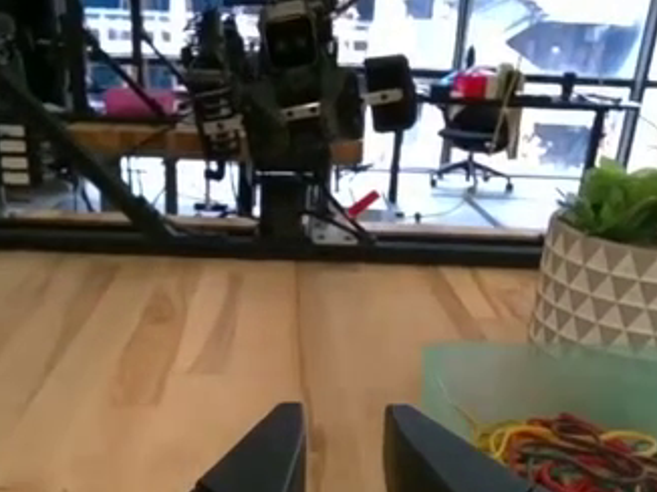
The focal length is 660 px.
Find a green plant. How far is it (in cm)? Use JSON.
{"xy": [651, 208], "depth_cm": 42.0}
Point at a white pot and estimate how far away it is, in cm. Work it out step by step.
Position in the image: (637, 301)
Edges: (634, 354), (647, 248)
Apparent size = √((647 − 634)² + (354 − 248)²) = 107 px
Physical size ≈ 7.0 cm
Depth = focal length × physical size ÷ apparent size = 660 × 7.0 ÷ 107 = 43.2 cm
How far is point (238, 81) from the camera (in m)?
0.562
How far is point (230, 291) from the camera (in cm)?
65.5
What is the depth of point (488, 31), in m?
4.379
